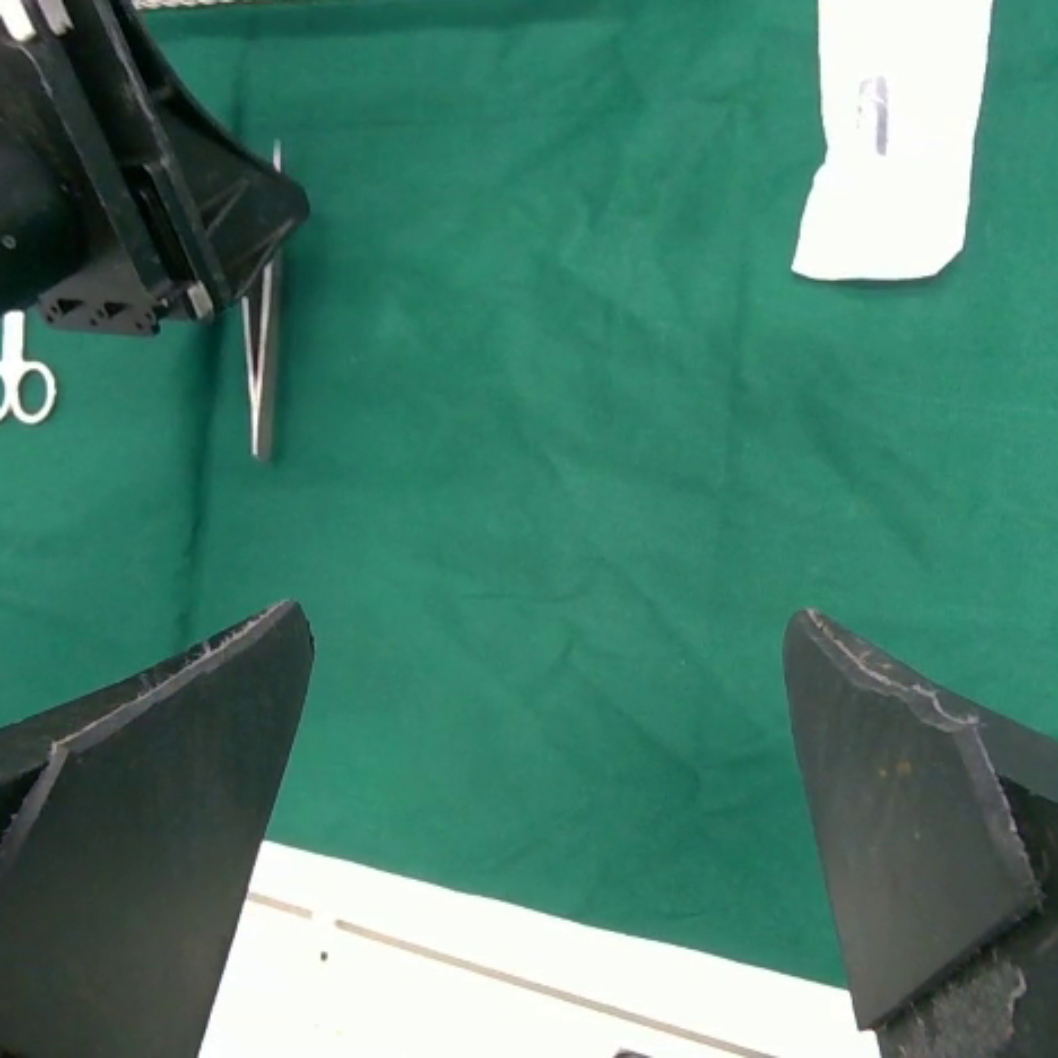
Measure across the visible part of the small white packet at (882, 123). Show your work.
Real span ≈ 4.7 cm
Edge pixels: (824, 118), (972, 133)
Span in pixels = √((972 - 824)² + (133 - 118)²) = 149 px
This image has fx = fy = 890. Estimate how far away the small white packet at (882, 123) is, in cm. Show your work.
Distance = focal length · real span / span in pixels = 890 · 4.7 / 149 = 28.1 cm
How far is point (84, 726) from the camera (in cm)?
9.0
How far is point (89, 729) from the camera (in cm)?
8.9
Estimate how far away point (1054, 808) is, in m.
0.07
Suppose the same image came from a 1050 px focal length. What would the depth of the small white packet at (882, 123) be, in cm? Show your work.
Distance = focal length · real span / span in pixels = 1050 · 4.7 / 149 = 33.1 cm
